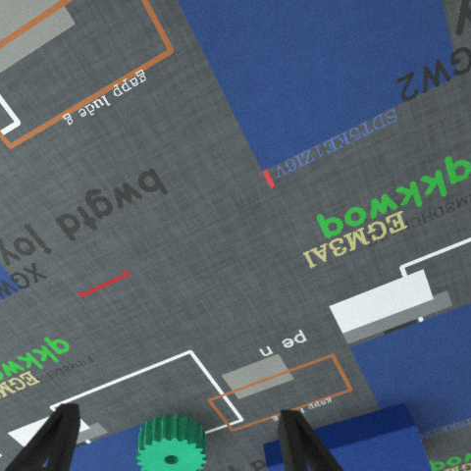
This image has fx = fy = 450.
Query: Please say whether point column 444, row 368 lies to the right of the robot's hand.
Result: yes
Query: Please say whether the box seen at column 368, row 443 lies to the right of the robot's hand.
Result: yes
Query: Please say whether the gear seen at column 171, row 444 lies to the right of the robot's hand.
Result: no
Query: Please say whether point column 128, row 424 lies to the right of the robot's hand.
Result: no
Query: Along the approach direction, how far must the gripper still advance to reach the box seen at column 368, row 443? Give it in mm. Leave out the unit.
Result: 160
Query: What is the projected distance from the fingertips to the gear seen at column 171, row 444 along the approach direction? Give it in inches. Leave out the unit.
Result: 6
